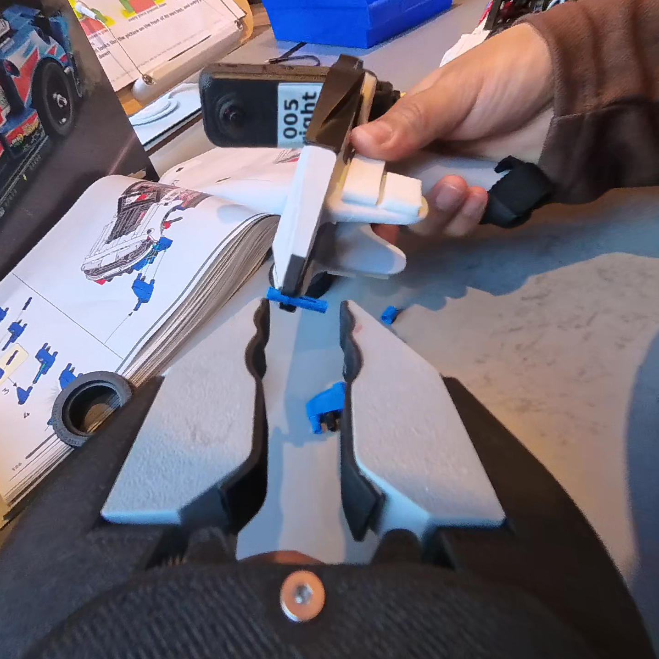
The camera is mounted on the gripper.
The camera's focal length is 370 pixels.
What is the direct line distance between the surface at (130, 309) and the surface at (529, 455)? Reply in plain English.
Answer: Roughly 247 mm in a straight line.
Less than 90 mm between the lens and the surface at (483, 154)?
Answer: no
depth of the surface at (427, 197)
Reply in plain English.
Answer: Estimated at 202 mm.
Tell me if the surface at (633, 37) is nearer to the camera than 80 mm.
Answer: no
